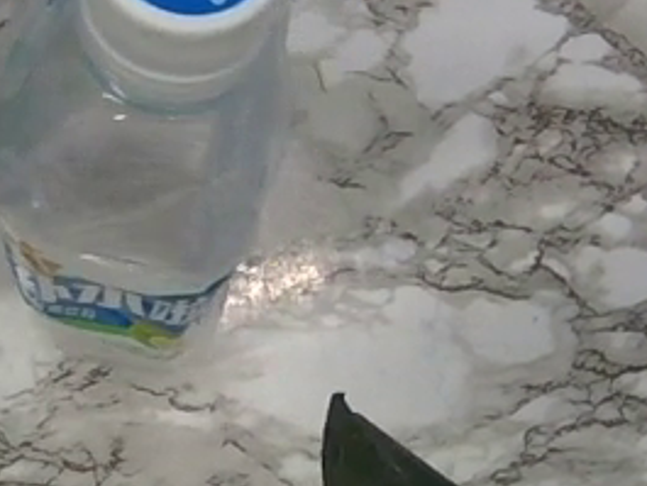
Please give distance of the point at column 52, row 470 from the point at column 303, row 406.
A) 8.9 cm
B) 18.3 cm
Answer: A
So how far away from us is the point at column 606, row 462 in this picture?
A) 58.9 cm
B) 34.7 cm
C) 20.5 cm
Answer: B
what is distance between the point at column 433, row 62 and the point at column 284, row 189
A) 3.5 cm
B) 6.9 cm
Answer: B
